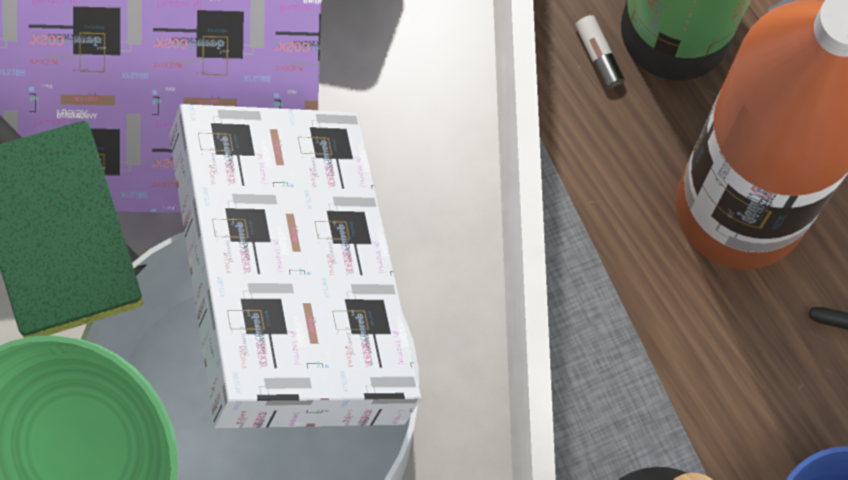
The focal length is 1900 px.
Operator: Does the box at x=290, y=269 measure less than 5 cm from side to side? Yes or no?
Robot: no
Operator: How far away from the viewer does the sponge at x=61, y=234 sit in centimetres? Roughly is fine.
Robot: around 108 cm
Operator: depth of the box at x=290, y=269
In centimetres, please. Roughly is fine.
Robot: around 106 cm
